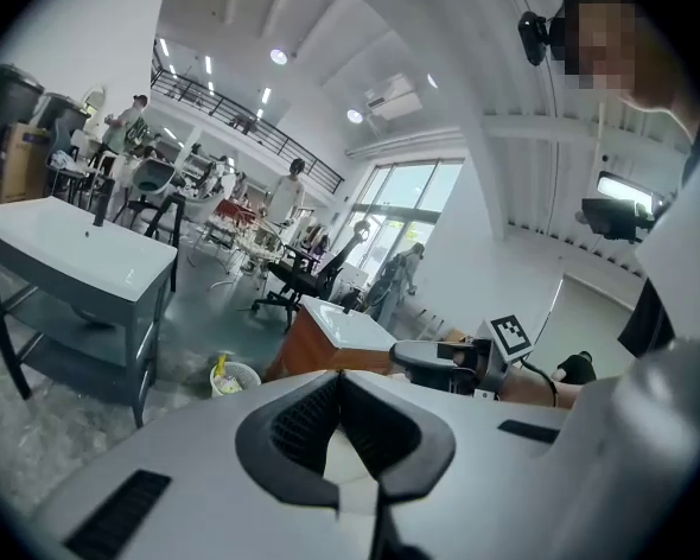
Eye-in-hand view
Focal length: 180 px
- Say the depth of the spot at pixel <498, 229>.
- 100.3in
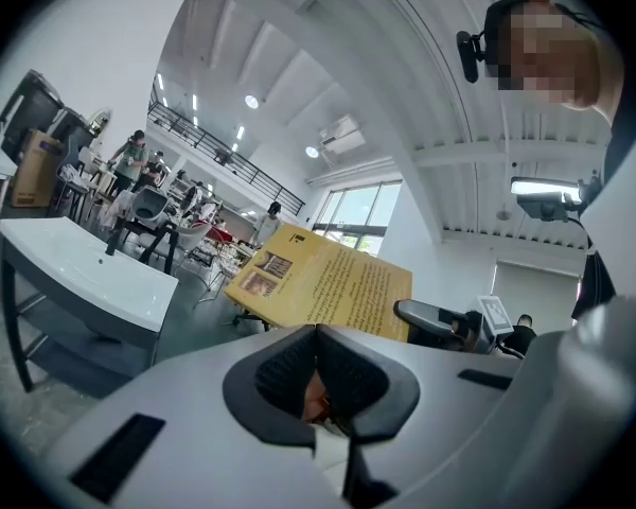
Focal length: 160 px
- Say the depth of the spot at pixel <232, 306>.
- 75.2in
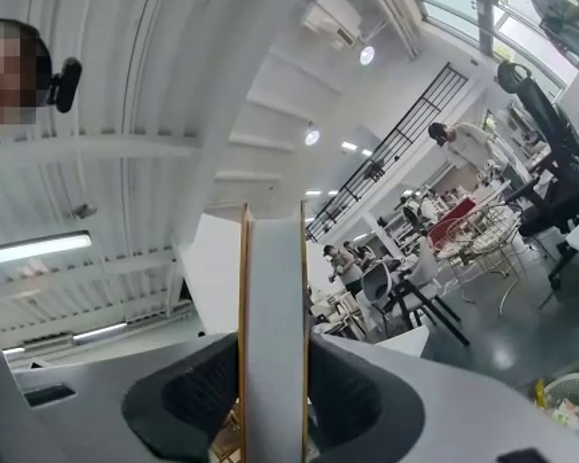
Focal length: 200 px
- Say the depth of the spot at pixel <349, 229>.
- 301.0in
